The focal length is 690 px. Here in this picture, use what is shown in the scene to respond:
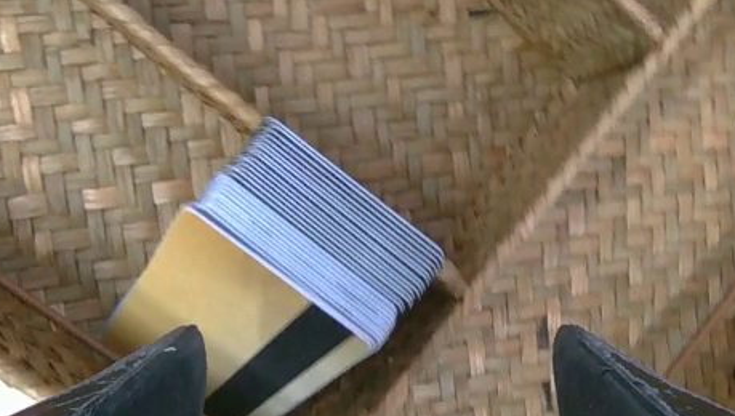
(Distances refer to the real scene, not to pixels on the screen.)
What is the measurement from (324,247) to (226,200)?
0.025 metres

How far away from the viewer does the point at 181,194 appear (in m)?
0.222

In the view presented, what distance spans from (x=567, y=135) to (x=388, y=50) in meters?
0.067

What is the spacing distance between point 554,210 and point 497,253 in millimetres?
73

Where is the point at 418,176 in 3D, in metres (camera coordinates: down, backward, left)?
(-0.010, -0.233, -0.017)

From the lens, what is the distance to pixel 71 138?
0.217m

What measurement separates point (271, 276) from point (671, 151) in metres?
0.161

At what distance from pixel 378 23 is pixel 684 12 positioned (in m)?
0.093

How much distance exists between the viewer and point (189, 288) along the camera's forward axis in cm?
17.5

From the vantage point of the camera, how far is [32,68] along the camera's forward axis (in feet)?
0.704

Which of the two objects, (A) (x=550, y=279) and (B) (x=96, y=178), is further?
(A) (x=550, y=279)

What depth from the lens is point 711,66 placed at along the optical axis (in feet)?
0.813

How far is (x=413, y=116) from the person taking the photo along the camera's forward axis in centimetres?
23.2

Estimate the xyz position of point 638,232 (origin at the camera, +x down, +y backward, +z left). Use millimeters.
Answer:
(9, -246, -98)

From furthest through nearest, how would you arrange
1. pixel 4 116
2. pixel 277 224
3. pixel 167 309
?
pixel 4 116 > pixel 167 309 > pixel 277 224

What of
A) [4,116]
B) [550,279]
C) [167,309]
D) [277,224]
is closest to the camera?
[277,224]

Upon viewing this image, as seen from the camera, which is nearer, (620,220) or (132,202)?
(132,202)

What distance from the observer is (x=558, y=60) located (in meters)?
0.232

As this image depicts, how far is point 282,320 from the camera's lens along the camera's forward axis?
0.169m

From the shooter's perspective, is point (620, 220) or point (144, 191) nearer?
point (144, 191)

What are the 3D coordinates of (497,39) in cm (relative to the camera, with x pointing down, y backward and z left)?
(-5.7, -23.6, -4.4)

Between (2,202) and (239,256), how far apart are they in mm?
98

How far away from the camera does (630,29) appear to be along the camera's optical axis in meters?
0.187
